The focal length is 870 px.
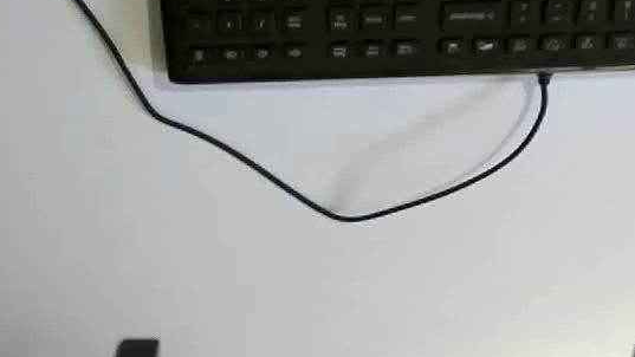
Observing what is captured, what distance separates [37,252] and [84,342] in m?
0.087

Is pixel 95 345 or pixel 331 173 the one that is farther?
pixel 95 345

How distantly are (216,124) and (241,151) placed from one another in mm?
25

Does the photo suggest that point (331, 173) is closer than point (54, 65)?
No

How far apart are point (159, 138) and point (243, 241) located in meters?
0.096

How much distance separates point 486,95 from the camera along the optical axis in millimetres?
566

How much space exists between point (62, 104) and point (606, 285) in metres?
0.397

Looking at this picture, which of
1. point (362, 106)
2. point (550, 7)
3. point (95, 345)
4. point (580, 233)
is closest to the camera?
point (550, 7)

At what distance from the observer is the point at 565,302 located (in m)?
0.641

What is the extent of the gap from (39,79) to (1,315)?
0.656ft

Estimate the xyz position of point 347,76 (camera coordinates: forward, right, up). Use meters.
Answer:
(0.536, 0.016, 0.060)

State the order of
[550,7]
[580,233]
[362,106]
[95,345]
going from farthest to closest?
[95,345] > [580,233] > [362,106] > [550,7]

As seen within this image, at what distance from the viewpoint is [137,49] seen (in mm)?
546

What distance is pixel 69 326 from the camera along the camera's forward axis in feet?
2.119

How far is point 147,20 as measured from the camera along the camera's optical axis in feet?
1.764

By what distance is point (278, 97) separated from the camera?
1.849 feet

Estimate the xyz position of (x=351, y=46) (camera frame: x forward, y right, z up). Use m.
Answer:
(0.528, 0.019, 0.076)

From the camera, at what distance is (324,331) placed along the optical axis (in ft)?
2.135

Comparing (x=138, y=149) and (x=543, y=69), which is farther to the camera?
(x=138, y=149)

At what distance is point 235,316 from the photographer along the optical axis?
0.643 metres

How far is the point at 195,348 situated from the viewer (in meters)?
0.657

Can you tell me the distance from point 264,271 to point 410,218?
4.36 inches

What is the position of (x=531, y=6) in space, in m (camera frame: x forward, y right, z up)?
(0.518, 0.118, 0.095)
